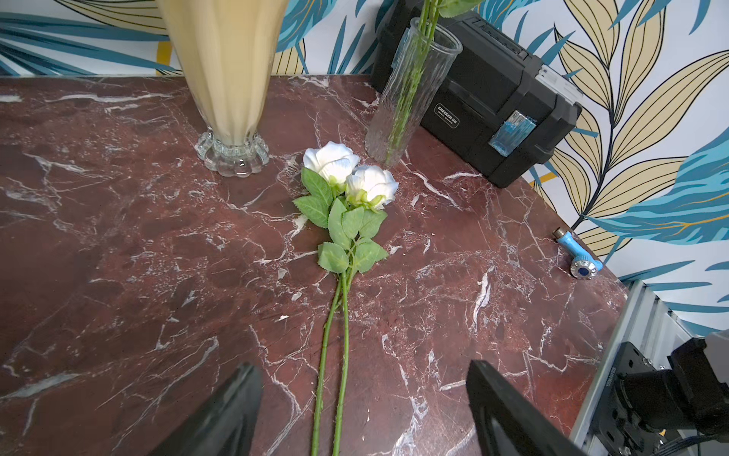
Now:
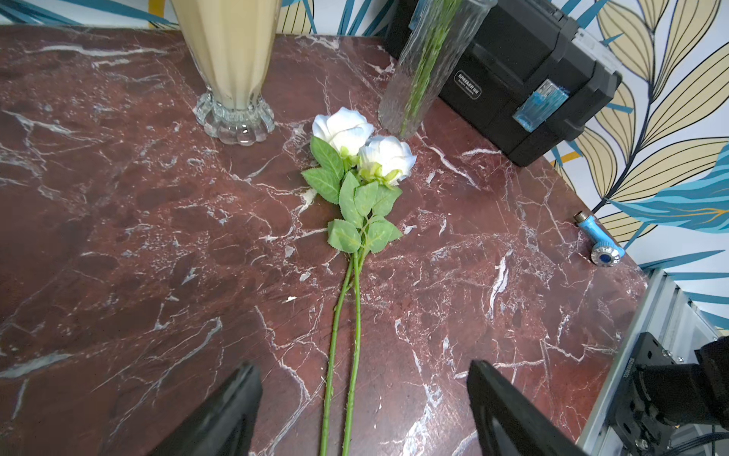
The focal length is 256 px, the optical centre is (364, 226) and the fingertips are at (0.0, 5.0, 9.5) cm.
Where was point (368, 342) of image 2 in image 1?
[356, 357]
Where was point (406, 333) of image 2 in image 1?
[392, 348]
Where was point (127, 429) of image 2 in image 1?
[128, 444]
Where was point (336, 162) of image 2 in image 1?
[325, 190]
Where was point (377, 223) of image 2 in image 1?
[364, 244]
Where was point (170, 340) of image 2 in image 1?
[170, 359]
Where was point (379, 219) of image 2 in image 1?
[366, 241]
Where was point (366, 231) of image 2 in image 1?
[354, 252]
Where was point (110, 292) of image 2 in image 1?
[115, 315]
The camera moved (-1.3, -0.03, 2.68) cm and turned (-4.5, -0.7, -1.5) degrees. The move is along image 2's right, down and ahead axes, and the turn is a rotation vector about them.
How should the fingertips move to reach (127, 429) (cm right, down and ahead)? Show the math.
In image 1: (128, 444)
Lens distortion: small
Corrected for the turn = (128, 444) rotated by (4.5, 0.7, 1.5) degrees = (142, 404)
Disparity in y = 404 - 429 = -25 px
Pixels from centre = 404 - 226 = 178 px
Depth = (focal length * move down - pixels from centre * move ahead) / disparity = (256 * (-0.03) - 178 * 2.68) / (-25) = (-7.68 - 477.04) / (-25) = -484.72 / (-25) = 19.4 cm
Right of the camera ~ -18.1 cm
Down from the camera ~ 14.4 cm
From the fingertips = (right, down, depth) - fingertips = (-18.1, 14.4, 19.4) - (0.0, 5.0, 9.5) = (-18.1, 9.4, 9.9) cm
Between the fingers? no
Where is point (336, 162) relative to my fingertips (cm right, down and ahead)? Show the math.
In image 1: (325, 190)
Lens distortion: small
Corrected for the turn = (325, 190) rotated by (4.5, 0.7, 1.5) degrees = (329, 168)
Disparity in x = 329 - 336 = -7 px, too small to triangulate
Depth ~ 32.2 cm
Right of the camera ~ -3.5 cm
Down from the camera ~ -7.5 cm
From the fingertips = (right, down, depth) - fingertips = (-3.5, -7.5, 32.2) - (0.0, 5.0, 9.5) = (-3.5, -12.5, 22.7) cm
Between the fingers? no
